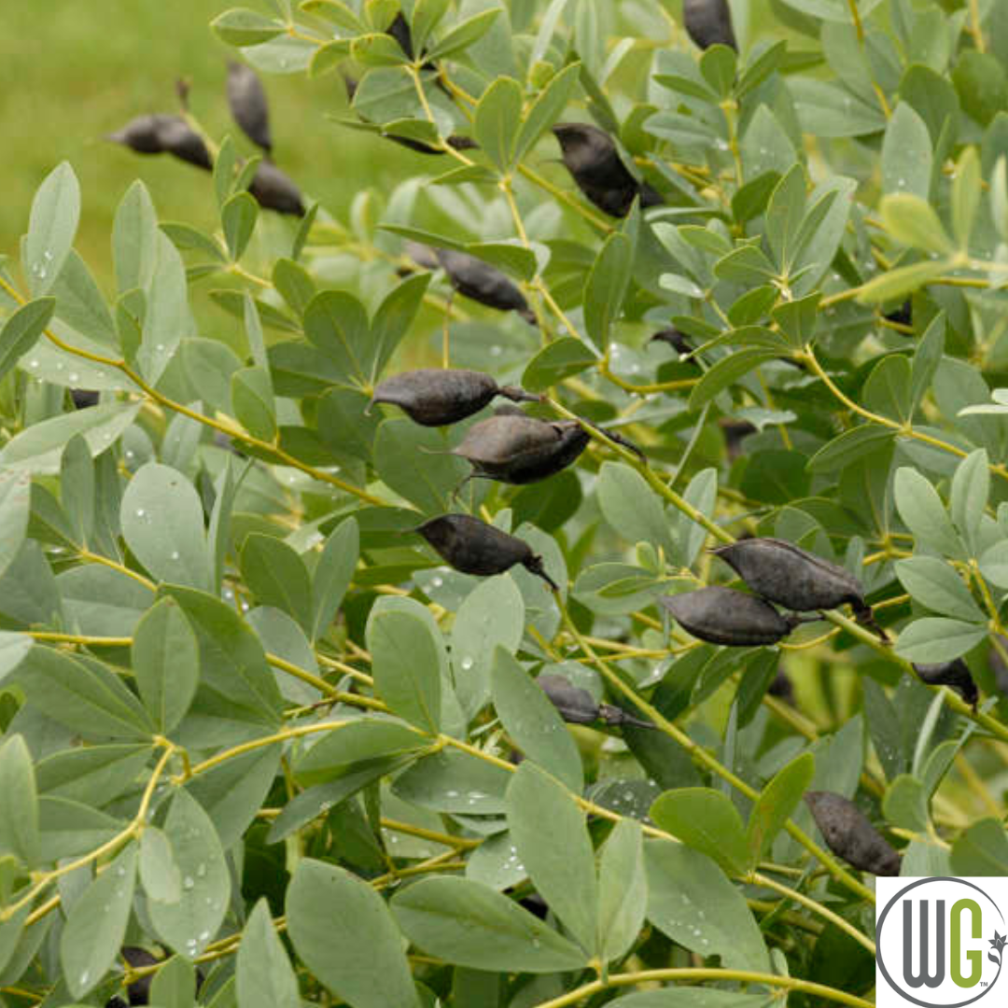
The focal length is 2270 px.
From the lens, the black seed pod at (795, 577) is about 619 mm away.
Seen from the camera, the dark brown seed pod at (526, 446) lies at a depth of 629 mm.
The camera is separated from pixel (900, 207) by 491 mm.
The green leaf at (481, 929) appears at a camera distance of 564 mm.
